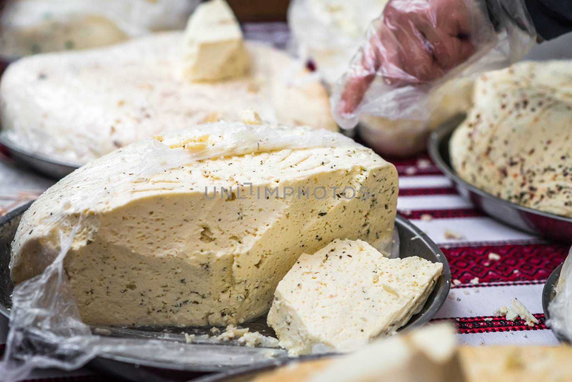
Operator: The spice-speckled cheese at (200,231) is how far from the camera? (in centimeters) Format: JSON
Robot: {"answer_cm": 49.1}
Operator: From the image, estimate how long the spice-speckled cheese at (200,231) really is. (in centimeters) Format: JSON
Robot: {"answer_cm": 25.0}
